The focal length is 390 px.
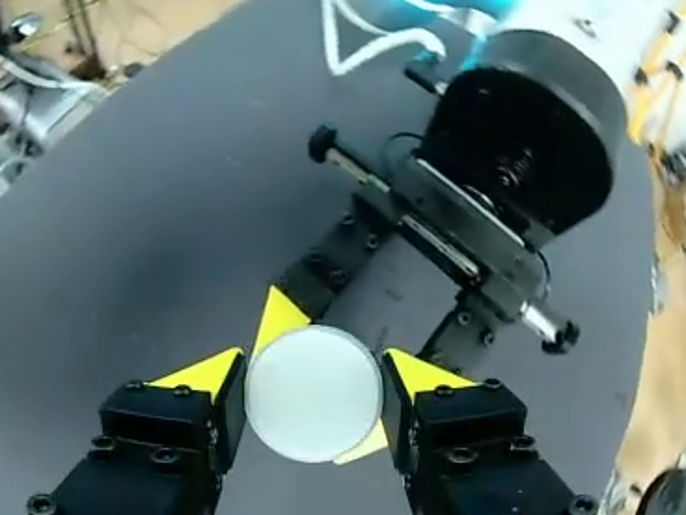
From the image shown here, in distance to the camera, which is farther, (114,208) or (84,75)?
(84,75)

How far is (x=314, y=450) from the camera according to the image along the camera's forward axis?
9.2 centimetres

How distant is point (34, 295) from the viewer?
0.271 m

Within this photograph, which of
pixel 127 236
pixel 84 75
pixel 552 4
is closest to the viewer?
pixel 552 4

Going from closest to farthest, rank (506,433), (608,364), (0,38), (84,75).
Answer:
(506,433) → (608,364) → (0,38) → (84,75)

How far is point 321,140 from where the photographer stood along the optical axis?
17.1 cm

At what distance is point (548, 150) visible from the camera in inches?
4.25

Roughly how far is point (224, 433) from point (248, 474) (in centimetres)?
21.1

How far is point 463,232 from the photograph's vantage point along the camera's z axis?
0.509ft

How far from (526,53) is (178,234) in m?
0.304

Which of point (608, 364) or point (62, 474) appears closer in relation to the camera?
point (62, 474)

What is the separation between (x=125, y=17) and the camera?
1473 millimetres

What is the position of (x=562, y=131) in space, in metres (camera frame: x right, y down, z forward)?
(0.065, -0.035, 0.098)

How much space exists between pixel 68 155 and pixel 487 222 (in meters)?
0.400

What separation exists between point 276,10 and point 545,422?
0.602m

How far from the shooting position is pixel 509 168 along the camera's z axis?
0.409ft

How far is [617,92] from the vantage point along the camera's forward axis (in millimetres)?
99

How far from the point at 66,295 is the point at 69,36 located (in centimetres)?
193.1

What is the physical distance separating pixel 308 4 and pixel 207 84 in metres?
0.228

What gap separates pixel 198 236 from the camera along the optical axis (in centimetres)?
32.5

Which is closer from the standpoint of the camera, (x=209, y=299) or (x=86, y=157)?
(x=209, y=299)

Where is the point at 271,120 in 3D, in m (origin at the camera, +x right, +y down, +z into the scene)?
(-0.075, -0.143, 0.390)

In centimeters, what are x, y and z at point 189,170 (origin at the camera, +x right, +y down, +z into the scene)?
(-14.7, -8.1, 34.9)
